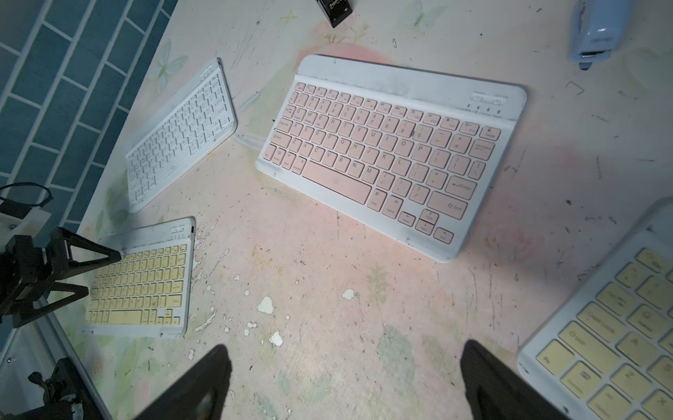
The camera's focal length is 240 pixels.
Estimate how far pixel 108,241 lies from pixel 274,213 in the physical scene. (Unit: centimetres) 36.1 cm
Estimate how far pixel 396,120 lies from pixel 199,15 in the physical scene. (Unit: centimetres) 46.8 cm
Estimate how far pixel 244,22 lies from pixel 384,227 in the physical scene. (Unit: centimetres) 39.8 cm
